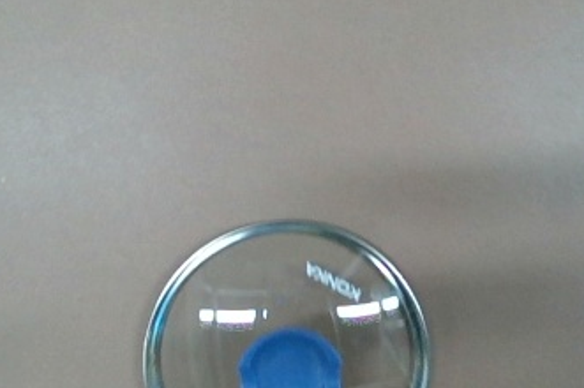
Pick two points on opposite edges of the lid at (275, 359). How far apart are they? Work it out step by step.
Actual span ~ 17.2 cm
Edges: (145, 359), (427, 359)
Span in the image = 427 - 145 = 282 px
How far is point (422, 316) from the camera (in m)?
0.419
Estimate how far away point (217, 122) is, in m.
0.410
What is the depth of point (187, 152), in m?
0.410
